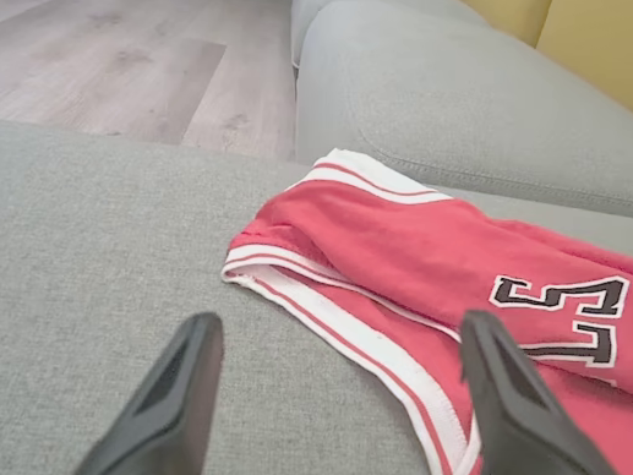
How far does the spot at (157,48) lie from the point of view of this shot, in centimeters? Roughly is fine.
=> 211 cm.
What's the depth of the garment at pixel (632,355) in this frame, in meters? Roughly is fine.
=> 0.26 m.
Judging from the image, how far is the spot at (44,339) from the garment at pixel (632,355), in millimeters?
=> 255 mm.
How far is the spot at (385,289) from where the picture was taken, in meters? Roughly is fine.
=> 0.29 m.
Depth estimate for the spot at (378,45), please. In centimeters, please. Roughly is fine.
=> 103 cm.
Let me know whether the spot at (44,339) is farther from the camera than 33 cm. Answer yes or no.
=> No.
